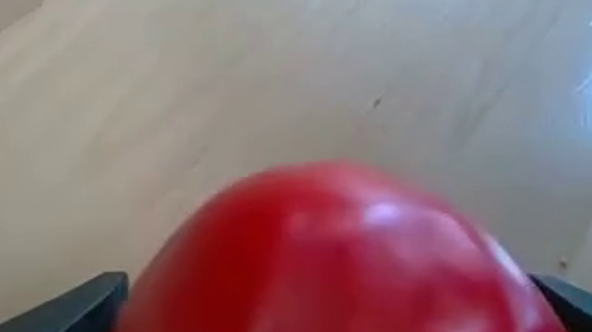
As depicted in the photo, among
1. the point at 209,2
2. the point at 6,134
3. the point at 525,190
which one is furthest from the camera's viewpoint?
the point at 525,190

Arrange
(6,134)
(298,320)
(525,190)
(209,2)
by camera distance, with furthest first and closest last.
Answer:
(525,190) > (209,2) > (6,134) > (298,320)

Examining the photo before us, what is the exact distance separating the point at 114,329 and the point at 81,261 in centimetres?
2.9

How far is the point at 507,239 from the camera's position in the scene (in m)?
0.164

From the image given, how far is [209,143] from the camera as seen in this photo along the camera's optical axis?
0.428 ft

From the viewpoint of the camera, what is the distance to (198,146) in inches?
5.07

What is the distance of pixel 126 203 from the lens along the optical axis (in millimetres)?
118

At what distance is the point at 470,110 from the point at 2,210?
0.410 feet

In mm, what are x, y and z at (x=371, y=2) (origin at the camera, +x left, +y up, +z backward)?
(-20, 45, -166)

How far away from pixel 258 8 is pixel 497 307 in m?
0.098

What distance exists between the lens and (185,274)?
0.079m

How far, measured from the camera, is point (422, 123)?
0.531ft

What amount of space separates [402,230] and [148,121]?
0.067 meters

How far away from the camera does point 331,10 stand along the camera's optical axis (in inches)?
6.25

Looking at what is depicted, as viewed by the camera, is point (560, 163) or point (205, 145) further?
point (560, 163)

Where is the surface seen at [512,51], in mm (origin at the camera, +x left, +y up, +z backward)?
(-66, 35, -188)

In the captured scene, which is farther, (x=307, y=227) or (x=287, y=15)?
(x=287, y=15)

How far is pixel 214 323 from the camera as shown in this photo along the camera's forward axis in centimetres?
7.2

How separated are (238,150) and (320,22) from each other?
0.147 feet

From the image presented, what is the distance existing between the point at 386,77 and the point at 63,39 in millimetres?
82

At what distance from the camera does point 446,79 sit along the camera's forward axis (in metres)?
0.171

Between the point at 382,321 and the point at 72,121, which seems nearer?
the point at 382,321

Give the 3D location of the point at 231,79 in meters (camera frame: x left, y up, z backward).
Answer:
(0.015, 0.020, -0.138)
